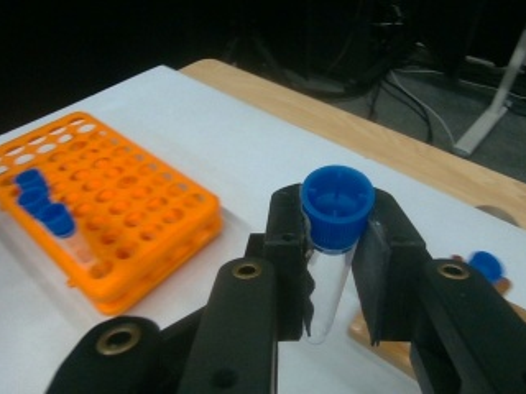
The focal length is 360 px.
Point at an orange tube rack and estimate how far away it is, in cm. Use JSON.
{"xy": [101, 201], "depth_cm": 32.1}
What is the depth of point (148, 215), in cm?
29.9
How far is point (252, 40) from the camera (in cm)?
154.3
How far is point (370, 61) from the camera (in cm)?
167.1
